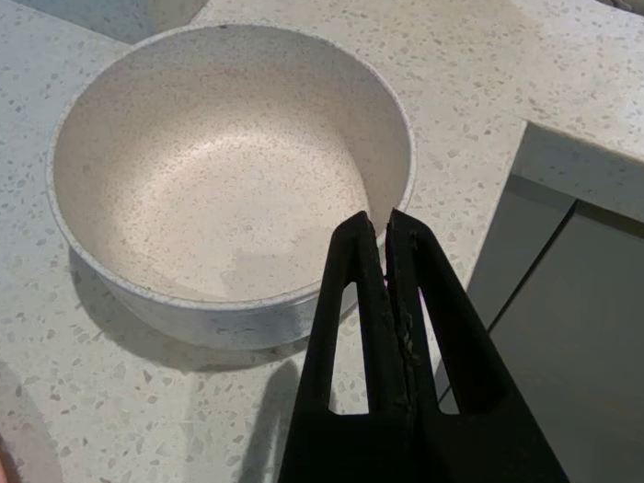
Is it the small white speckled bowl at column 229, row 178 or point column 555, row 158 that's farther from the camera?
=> Point column 555, row 158.
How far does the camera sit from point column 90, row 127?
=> 8.2 in.
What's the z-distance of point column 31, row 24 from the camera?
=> 12.3 in.
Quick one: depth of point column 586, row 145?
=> 11.2 in.
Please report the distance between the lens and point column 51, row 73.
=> 11.6 in.
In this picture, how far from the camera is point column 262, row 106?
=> 9.7 in.
